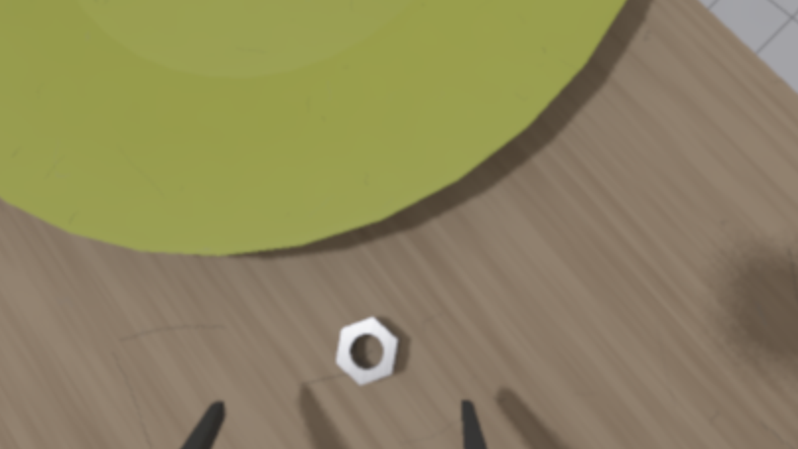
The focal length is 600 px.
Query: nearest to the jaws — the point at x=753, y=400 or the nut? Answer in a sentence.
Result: The nut is the closer one.
